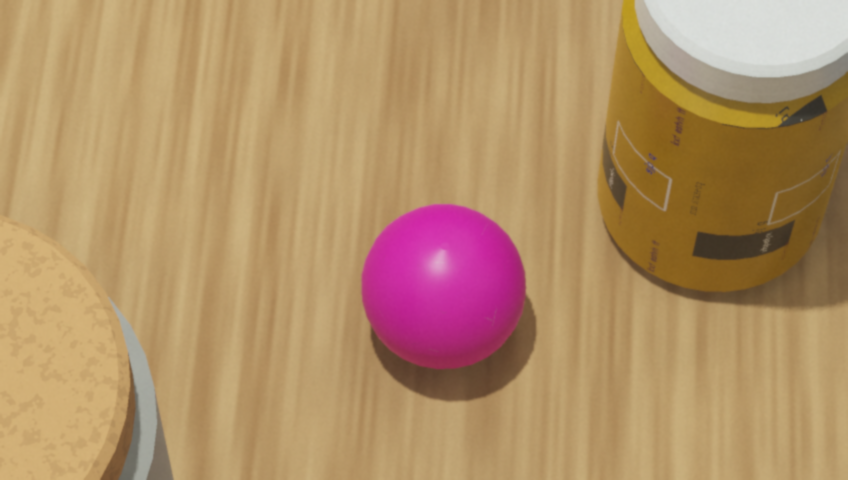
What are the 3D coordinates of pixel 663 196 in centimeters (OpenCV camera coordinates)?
(6.0, -1.1, 59.7)

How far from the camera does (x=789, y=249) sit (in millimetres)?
620

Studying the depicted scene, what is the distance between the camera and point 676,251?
0.61 metres

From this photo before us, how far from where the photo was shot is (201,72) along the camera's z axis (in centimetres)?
66.9

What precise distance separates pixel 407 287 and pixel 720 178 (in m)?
0.08

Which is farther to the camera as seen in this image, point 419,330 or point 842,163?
point 842,163

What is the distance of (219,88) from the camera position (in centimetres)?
66.6

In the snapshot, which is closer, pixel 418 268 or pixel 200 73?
pixel 418 268

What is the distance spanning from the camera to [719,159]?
571mm

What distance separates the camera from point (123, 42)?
674 mm

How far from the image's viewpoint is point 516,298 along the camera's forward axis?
1.974 feet

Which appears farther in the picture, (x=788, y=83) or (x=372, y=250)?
(x=372, y=250)

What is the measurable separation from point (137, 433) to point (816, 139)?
0.634 ft

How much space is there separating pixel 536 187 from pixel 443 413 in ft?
0.24

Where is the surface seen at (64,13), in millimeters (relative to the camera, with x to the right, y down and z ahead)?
(-103, -65, 678)

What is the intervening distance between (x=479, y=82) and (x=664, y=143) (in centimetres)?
10.3

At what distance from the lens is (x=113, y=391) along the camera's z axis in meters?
0.45
